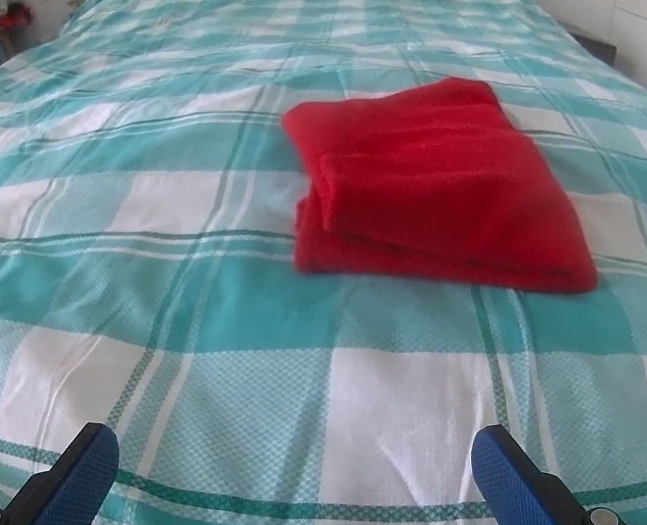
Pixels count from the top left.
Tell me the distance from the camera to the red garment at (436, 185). 223 millimeters
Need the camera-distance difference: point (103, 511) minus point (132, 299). -97 millimeters
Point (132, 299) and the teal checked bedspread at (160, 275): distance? 25 millimeters
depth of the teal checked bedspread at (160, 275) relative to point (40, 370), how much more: 64 millimeters
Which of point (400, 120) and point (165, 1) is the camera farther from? point (165, 1)
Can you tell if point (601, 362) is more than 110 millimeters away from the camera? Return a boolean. true
